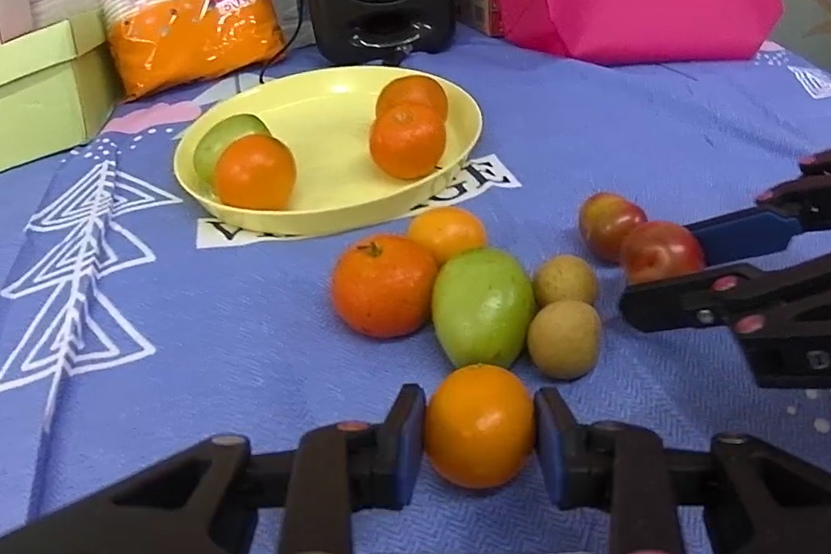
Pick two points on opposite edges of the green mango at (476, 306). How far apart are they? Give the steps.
Real size ≈ 3.5 cm
Opposite edges: (432, 308), (535, 305)
Size in pixels = √((535 − 432)² + (308 − 305)²) = 103 px
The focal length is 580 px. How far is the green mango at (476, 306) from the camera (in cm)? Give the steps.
Distance = focal length × real size / size in pixels = 580 × 3.5 / 103 = 19.7 cm
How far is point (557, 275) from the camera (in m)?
0.21
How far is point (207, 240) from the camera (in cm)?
25.6
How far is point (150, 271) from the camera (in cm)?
23.5
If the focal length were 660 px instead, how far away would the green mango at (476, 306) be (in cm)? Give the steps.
Distance = focal length × real size / size in pixels = 660 × 3.5 / 103 = 22.4 cm
